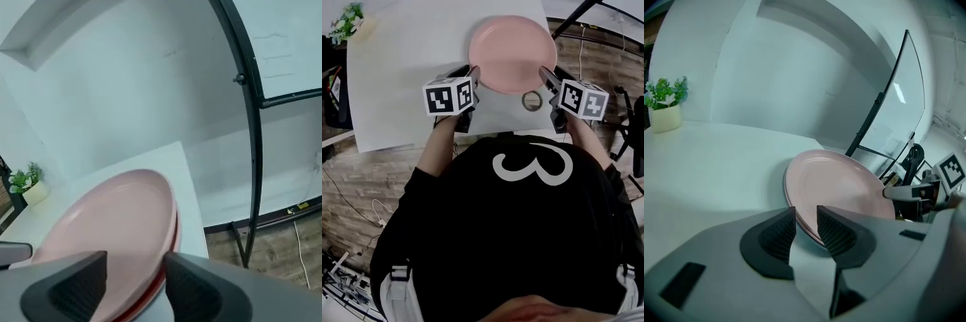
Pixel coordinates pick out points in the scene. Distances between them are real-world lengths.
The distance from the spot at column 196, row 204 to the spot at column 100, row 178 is 350 millimeters.
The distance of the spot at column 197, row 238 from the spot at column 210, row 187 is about 634 millimeters.
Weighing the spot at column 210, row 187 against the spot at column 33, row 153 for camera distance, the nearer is the spot at column 33, row 153.
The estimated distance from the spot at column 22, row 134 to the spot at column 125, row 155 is 494 millimeters.
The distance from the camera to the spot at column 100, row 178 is 453 millimeters.
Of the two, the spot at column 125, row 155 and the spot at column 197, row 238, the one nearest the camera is the spot at column 197, row 238.
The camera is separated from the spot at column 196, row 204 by 217 millimeters.
